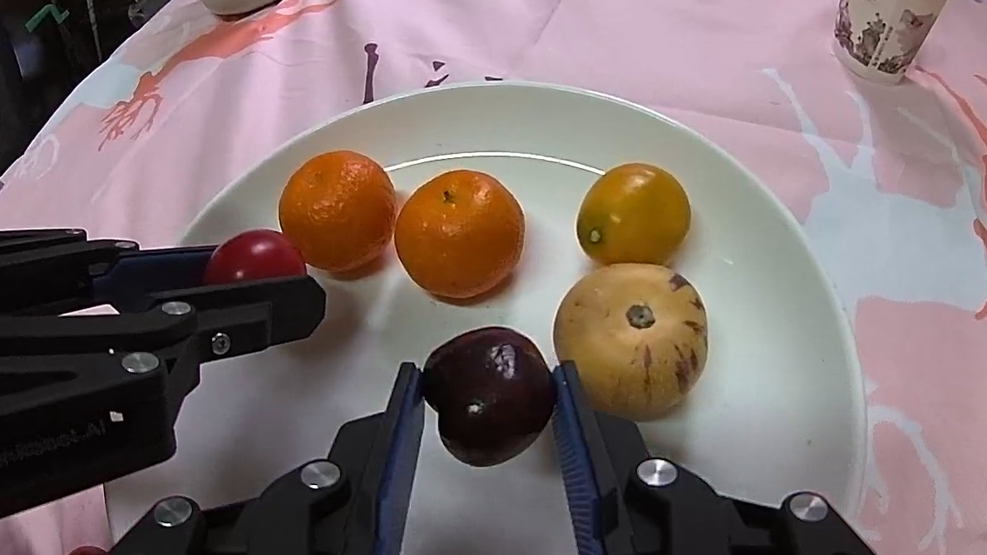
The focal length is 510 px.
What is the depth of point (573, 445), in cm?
9.1
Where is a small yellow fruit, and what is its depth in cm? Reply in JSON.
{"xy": [633, 215], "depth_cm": 15.5}
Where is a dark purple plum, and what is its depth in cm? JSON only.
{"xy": [490, 396], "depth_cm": 10.5}
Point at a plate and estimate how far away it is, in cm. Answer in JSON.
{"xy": [747, 205], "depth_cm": 16.2}
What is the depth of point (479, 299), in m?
0.19
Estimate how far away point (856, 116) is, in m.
0.21
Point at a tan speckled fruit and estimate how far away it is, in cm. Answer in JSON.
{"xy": [631, 342], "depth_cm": 13.4}
